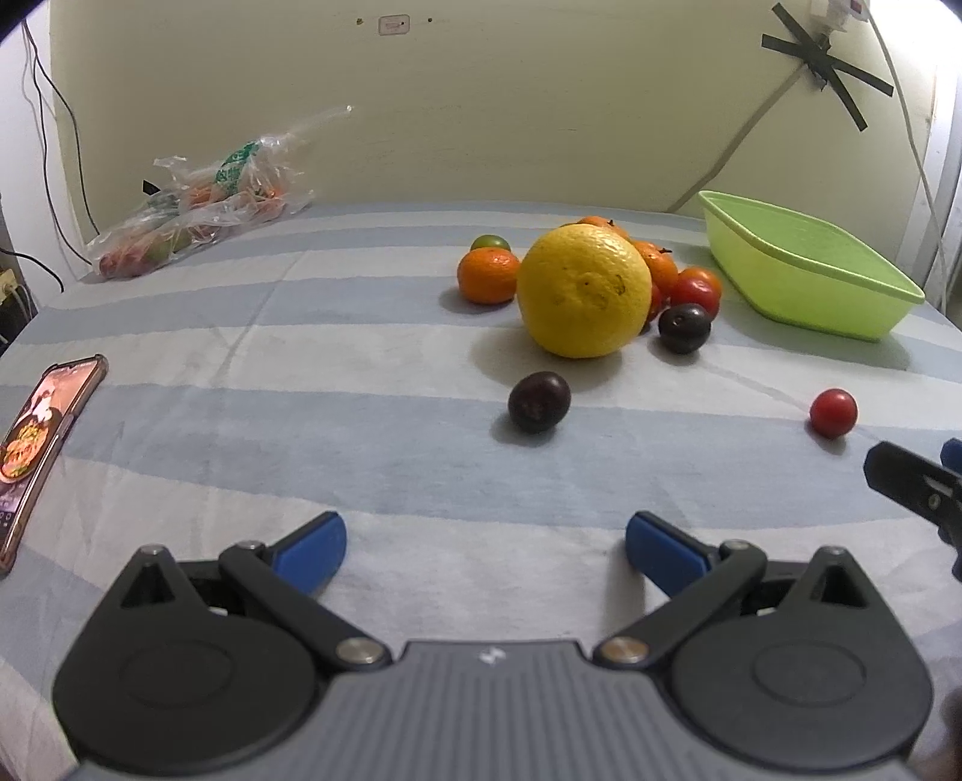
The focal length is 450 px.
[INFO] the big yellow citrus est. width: 62 mm
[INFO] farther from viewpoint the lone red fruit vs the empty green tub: The empty green tub
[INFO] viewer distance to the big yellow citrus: 188 mm
